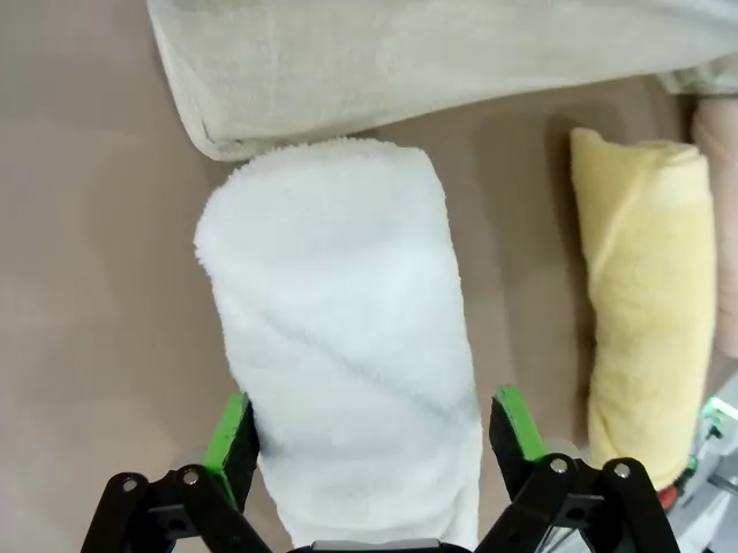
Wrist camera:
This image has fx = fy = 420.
**How far does the camera sit from the surface at [505, 492]?
[a] 244 mm [b] 50 mm [c] 85 mm [d] 144 mm**
[a] 244 mm

**What's the z-distance of the pale yellow towel at [645, 311] from the camera?
[a] 466 mm [b] 178 mm [c] 110 mm [d] 288 mm**
[b] 178 mm

**Tell me by how much the white towel at [347, 345] is farther from the camera than the cream canvas basket at [438, 59].
[a] 25 mm [b] 12 mm [c] 55 mm**
[a] 25 mm

**From the camera's point of view, is the surface at [266, 249] more than 200 mm away?
[a] Yes [b] No**
[b] No

**Is the surface at [251, 381] less than 300 mm out from the lens?
[a] Yes [b] No**
[a] Yes

**What's nearer the camera in this picture, the surface at [293, 234] or the surface at [160, 304]?
[a] the surface at [293, 234] [b] the surface at [160, 304]**
[a] the surface at [293, 234]

